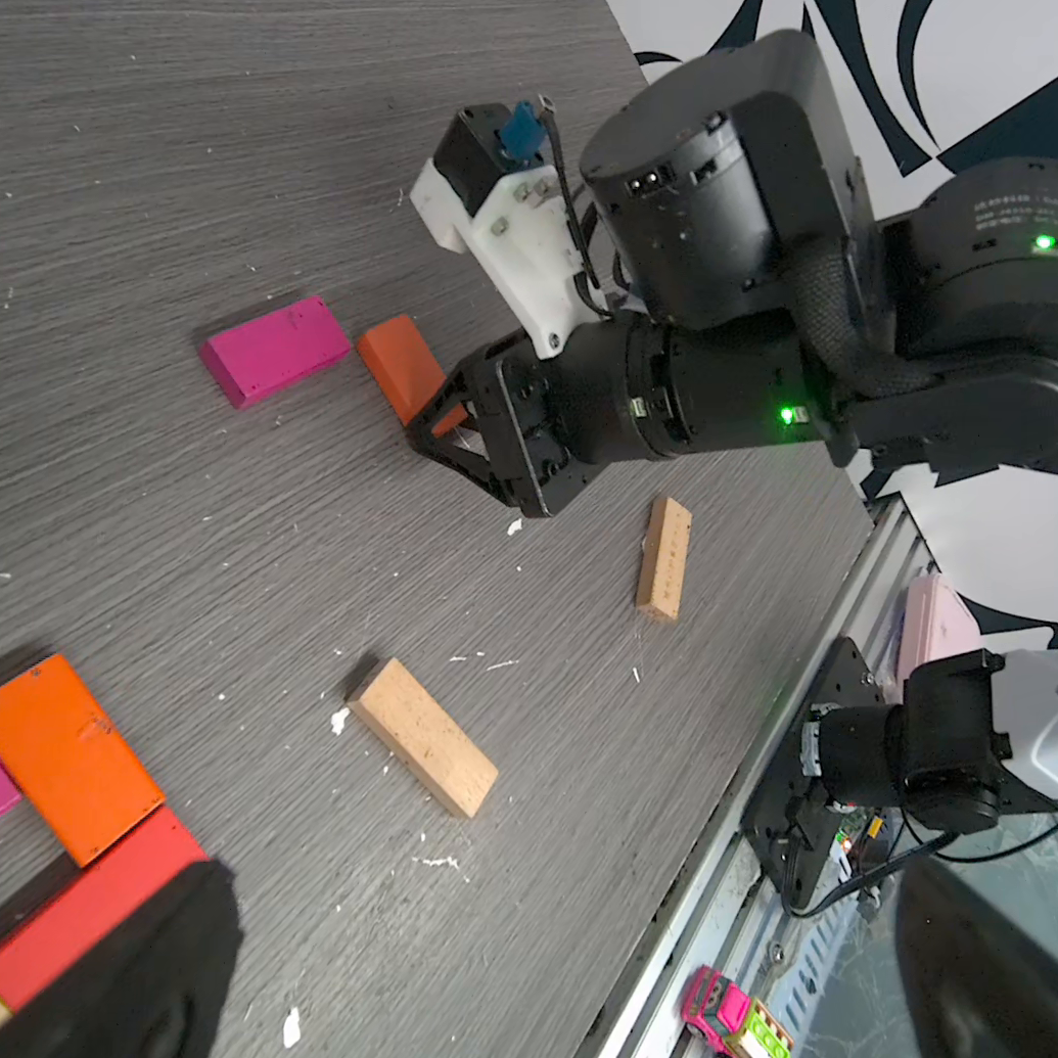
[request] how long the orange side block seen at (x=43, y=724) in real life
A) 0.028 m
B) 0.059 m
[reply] B)
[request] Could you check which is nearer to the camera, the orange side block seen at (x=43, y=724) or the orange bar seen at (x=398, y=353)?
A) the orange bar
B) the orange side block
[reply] B)
